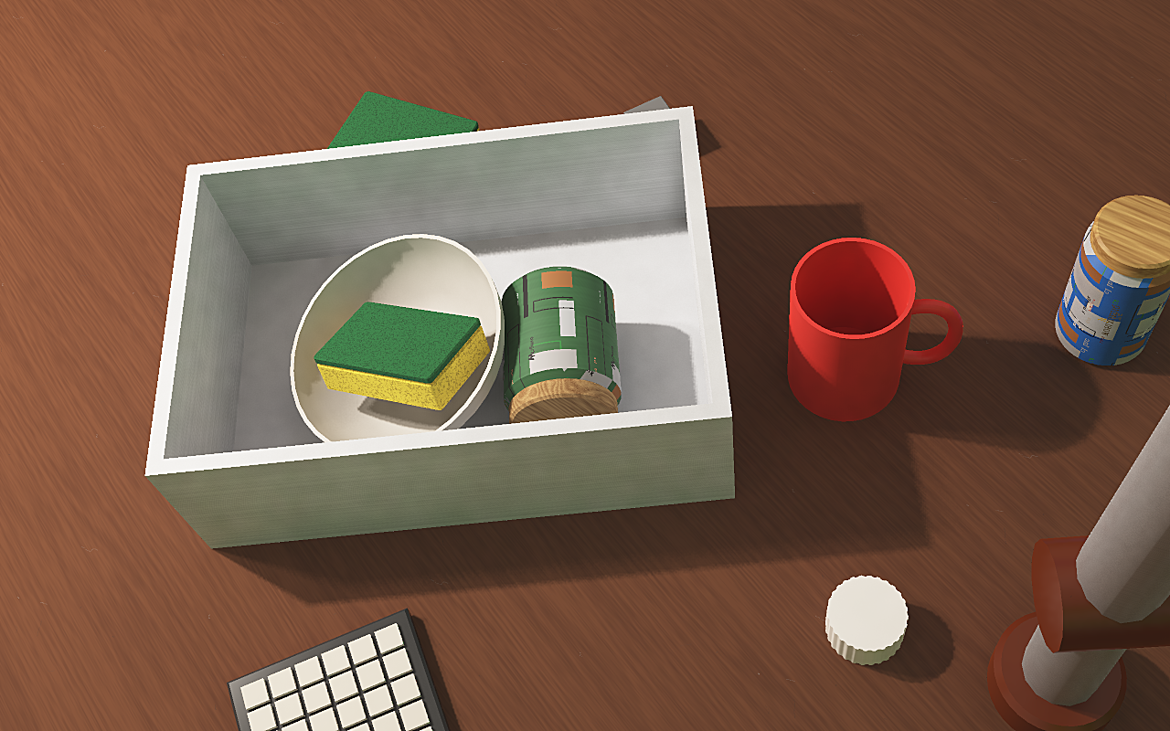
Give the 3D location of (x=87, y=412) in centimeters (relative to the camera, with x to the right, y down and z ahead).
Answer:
(-38.9, 3.7, 102.1)

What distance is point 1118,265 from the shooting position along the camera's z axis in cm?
84.4

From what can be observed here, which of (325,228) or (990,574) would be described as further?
(325,228)

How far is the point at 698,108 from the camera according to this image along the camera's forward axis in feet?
3.64

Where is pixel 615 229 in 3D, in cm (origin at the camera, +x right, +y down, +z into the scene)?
(2.5, -10.9, 105.0)

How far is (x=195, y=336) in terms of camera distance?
0.93 m

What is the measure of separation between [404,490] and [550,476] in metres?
0.10

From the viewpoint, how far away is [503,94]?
1.14m

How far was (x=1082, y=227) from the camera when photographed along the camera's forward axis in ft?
3.29

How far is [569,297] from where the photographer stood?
0.92 m

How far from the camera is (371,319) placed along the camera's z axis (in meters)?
0.97

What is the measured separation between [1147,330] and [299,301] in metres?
0.64

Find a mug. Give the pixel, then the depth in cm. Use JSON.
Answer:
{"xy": [856, 305], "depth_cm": 95.1}

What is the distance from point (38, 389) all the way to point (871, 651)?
0.67 metres

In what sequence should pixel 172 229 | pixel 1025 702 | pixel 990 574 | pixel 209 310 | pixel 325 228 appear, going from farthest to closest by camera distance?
pixel 172 229 → pixel 325 228 → pixel 209 310 → pixel 990 574 → pixel 1025 702

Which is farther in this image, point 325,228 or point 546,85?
point 546,85

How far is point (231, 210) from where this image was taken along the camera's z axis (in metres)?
1.01

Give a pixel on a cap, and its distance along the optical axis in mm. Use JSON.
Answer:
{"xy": [866, 619], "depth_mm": 836}

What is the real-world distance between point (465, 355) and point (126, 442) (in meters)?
0.28
